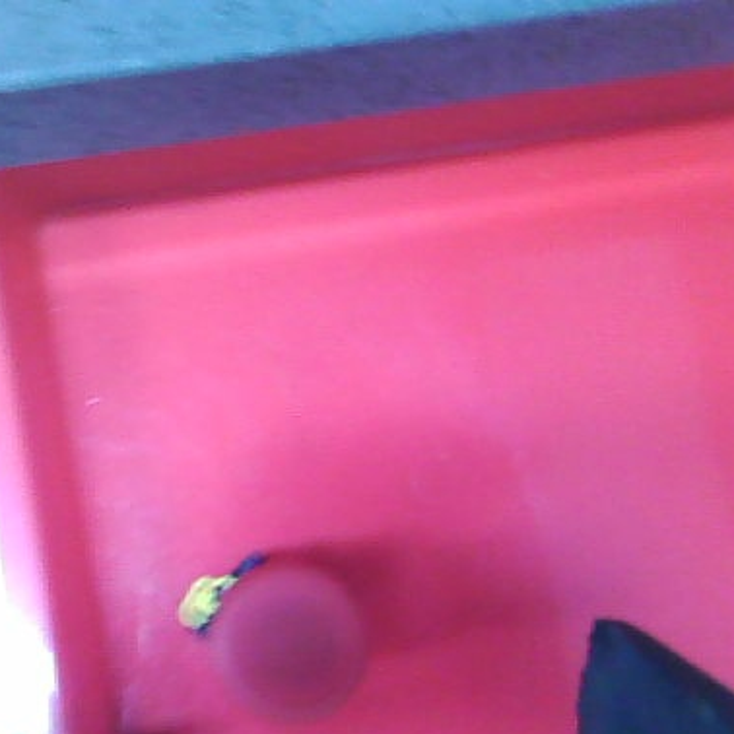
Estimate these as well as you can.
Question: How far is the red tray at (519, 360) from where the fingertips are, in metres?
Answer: 0.229 meters.

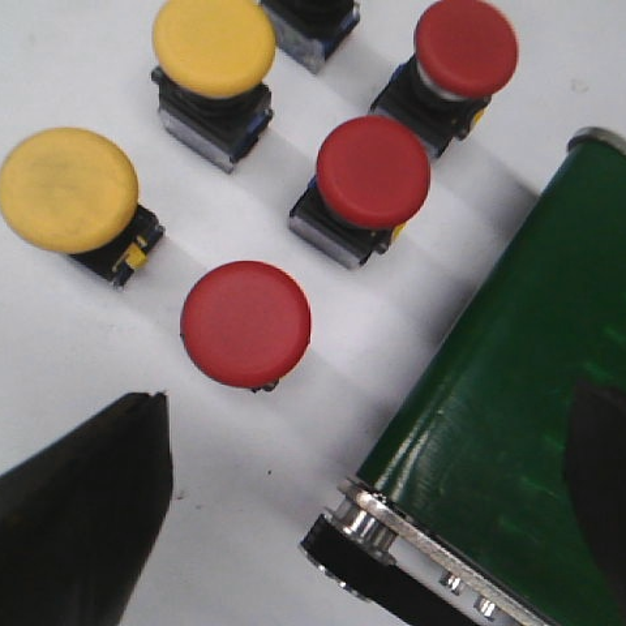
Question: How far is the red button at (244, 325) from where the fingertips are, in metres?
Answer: 0.088 meters.

